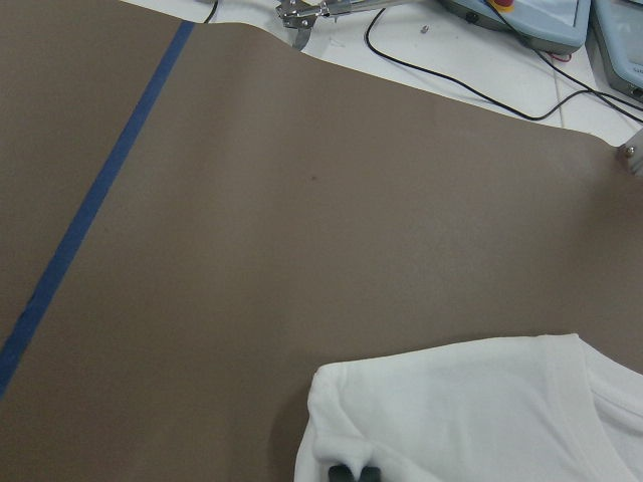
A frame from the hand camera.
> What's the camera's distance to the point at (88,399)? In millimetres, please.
about 215 mm
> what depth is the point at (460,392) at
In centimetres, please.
about 26 cm
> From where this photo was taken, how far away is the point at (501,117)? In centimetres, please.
about 38 cm
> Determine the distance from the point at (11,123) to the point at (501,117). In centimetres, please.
about 35 cm
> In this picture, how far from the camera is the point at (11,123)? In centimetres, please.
about 28 cm
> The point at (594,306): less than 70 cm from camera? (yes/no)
yes
